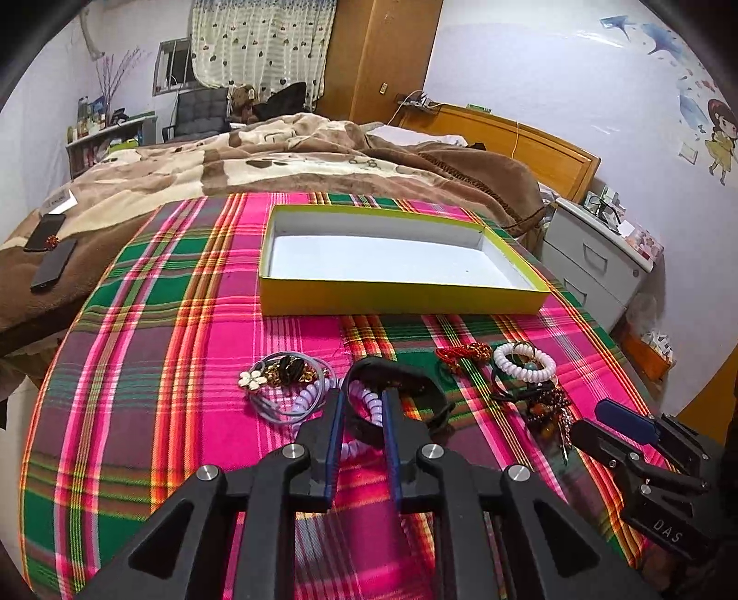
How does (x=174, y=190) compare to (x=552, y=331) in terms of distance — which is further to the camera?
(x=174, y=190)

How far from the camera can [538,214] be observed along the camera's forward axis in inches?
30.48

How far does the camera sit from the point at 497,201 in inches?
31.44

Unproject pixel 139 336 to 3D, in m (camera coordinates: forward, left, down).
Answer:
(0.162, 0.169, 0.010)

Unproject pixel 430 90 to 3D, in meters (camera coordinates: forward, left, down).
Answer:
(1.551, -0.478, -1.729)

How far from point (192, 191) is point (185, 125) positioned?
1962 millimetres

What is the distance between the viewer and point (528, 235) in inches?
31.89

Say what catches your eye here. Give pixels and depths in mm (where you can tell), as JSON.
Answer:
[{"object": "lilac coil hair tie", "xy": [371, 406]}, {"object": "plaid cloth", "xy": [185, 351], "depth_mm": 163}, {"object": "flower clip", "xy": [252, 380], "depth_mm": 147}, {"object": "black strap", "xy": [392, 376], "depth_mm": 166}, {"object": "yellow box", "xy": [401, 298], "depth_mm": 217}]

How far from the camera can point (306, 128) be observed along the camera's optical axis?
1.11m

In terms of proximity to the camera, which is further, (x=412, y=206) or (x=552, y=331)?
(x=412, y=206)

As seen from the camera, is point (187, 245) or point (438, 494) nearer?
point (438, 494)

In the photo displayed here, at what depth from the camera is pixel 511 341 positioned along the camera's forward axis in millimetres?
234

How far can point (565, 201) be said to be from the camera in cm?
71.4

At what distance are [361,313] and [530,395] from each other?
142 millimetres

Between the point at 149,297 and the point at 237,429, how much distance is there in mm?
152

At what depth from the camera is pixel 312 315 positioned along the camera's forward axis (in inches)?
8.38

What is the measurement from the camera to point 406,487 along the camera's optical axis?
0.223 ft

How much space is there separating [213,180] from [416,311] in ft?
2.20
